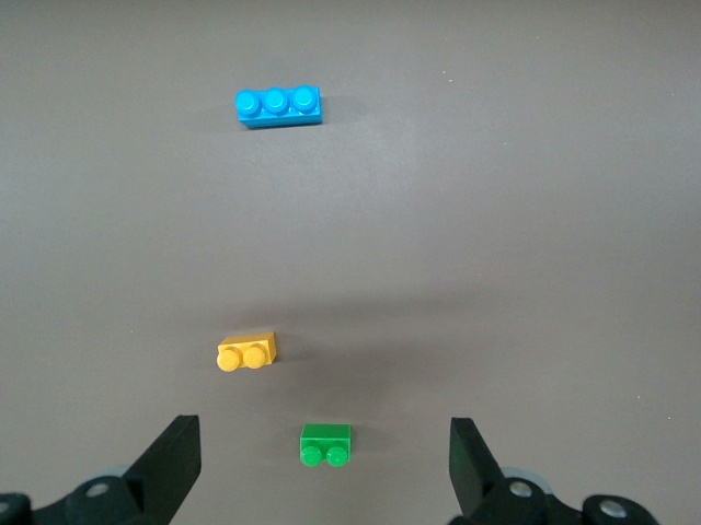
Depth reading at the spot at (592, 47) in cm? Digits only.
50.9
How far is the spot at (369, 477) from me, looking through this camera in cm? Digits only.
57.8
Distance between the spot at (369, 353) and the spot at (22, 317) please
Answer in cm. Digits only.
45.4
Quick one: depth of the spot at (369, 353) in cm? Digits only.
55.5
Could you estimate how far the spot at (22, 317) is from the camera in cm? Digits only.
54.7
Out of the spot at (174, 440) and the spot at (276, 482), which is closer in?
spot at (174, 440)
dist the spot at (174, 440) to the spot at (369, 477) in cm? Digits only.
51.3
